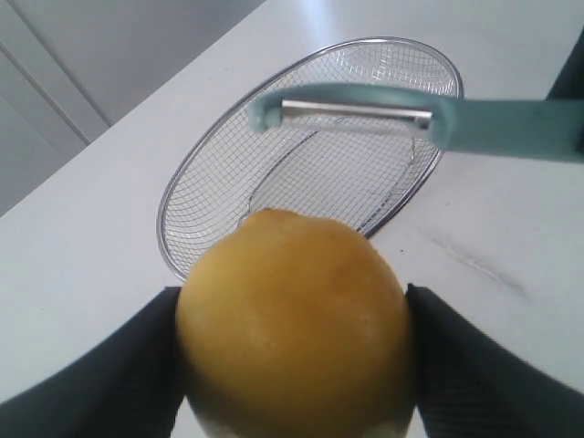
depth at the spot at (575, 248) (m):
0.330
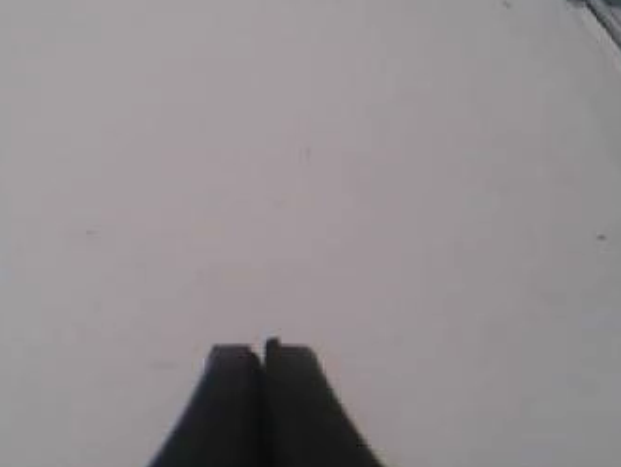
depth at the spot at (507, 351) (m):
0.278
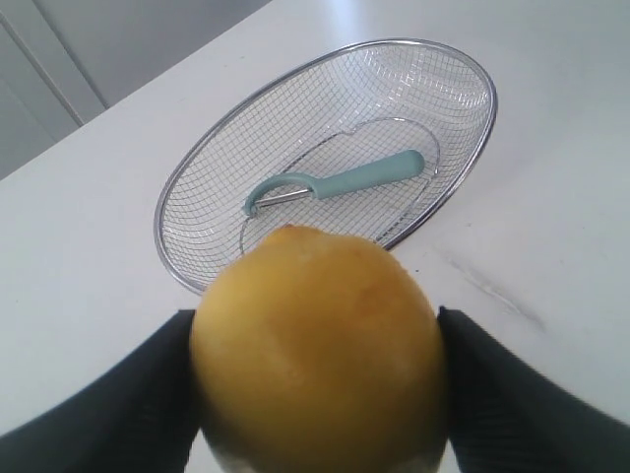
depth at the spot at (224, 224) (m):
0.427
